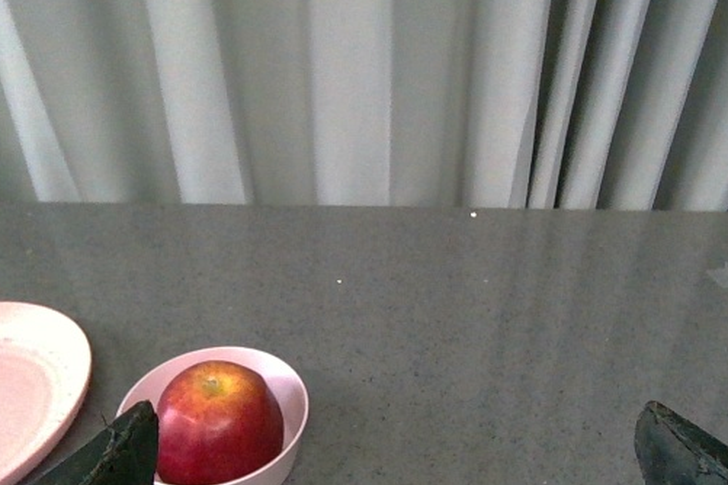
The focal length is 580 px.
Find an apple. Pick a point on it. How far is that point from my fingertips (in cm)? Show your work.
Where the fingertips would meet: at (394, 418), depth: about 10.0 cm
Apple: at (221, 420), depth: about 32.5 cm
Forward = object depth - fingertip depth = 32.5 - 10.0 = 22.5 cm
Right of the fingertips: about -7.9 cm
Down from the fingertips: about 5.1 cm
Total distance = sqrt(forward^2 + right^2 + down^2) = sqrt(22.5^2 + (-7.9)^2 + 5.1^2) = 24.4 cm
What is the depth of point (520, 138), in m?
0.651
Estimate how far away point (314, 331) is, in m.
0.509
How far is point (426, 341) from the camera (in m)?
0.497
